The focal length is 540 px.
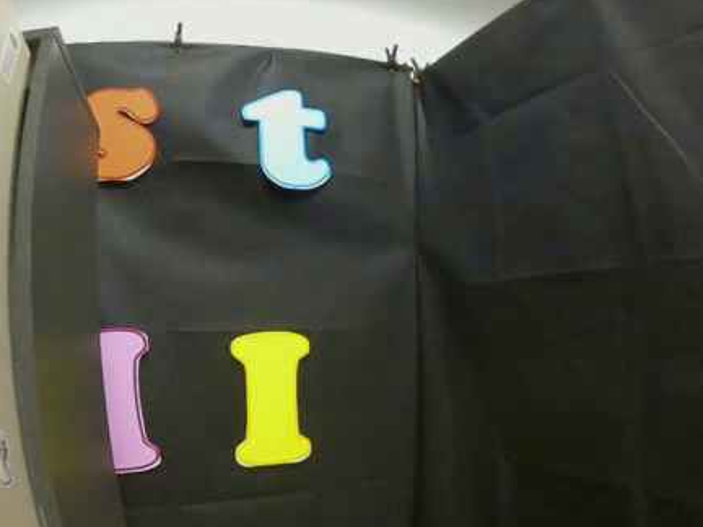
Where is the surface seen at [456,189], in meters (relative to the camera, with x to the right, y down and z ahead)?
(0.197, -0.161, 0.963)

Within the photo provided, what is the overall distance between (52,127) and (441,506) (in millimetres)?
949

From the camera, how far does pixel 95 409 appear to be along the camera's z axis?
1.697ft

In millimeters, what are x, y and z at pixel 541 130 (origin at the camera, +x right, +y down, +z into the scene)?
(292, -239, 752)

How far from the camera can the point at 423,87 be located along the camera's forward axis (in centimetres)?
111.1

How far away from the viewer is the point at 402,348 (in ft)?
3.353

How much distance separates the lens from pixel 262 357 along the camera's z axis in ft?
2.989

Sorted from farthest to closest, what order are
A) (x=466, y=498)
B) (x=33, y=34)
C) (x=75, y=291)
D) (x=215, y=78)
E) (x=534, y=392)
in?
(x=215, y=78) → (x=466, y=498) → (x=534, y=392) → (x=75, y=291) → (x=33, y=34)

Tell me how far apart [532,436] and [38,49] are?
2.734 ft

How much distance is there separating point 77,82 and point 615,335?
72.2 cm

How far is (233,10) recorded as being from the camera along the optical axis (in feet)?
3.697

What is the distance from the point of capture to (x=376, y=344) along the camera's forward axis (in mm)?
1003

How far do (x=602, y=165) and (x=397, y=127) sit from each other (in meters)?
0.569

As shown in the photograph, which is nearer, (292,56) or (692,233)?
(692,233)

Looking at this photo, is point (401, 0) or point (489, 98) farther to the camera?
point (401, 0)

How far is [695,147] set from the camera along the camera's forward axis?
1.641ft

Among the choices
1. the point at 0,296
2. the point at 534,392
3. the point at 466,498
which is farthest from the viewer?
the point at 466,498

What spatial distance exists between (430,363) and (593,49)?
0.707m

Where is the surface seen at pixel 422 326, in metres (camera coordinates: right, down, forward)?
(0.144, 0.141, 1.039)

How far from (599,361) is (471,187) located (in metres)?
0.433

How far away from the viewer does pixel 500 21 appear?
2.721 feet

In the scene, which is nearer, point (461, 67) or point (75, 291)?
point (75, 291)

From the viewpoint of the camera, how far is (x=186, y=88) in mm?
940
